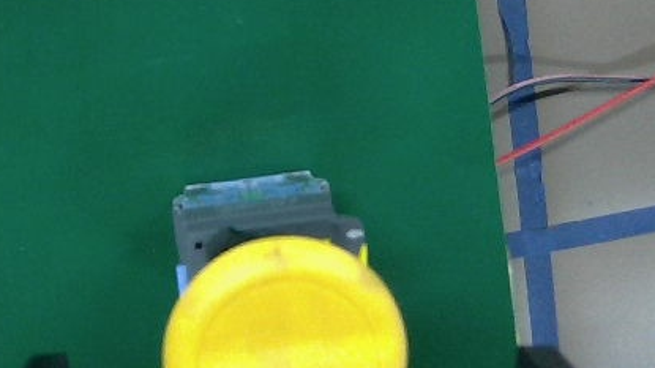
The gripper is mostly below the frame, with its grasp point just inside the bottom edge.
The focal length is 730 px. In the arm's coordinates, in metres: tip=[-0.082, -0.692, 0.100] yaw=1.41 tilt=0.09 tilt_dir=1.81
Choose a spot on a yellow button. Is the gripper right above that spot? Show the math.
Yellow button: pixel (284, 348)
Where the gripper would land: (287, 367)
Gap right in the picture ~ -0.003 m
Gap up in the picture ~ 0.012 m
Picture right, in the arm's axes = (cos(yaw), sin(yaw)) = (cos(1.41), sin(1.41)) = (0.160, 0.987)
Picture up, in the arm's axes = (-sin(yaw), cos(yaw)) = (-0.987, 0.160)
Move = gap right * picture right + gap up * picture up = -0.003 * (0.160, 0.987) + 0.012 * (-0.987, 0.160) = (-0.012, -0.001) m
Goal = tip + move = (-0.082, -0.692) + (-0.012, -0.001) = (-0.094, -0.693) m
Length of the move = sqrt((-0.012)**2 + (-0.001)**2) = 0.012 m
Lined up (within 0.02 m)? 0.012 < 0.02, so yes
